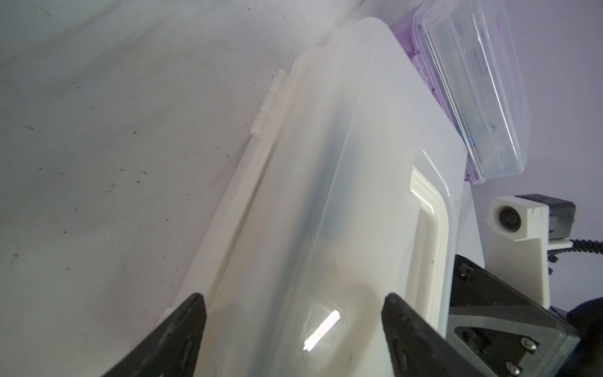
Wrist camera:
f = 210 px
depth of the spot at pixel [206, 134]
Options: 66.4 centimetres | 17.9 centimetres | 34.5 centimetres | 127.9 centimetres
17.9 centimetres
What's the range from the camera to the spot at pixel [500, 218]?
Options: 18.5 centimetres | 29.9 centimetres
18.5 centimetres
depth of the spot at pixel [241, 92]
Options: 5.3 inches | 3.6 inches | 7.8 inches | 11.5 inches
7.8 inches
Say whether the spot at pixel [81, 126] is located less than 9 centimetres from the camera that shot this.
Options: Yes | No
No
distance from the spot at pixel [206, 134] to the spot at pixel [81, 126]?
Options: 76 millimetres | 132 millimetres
76 millimetres
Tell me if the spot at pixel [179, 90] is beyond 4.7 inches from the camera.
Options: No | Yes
Yes
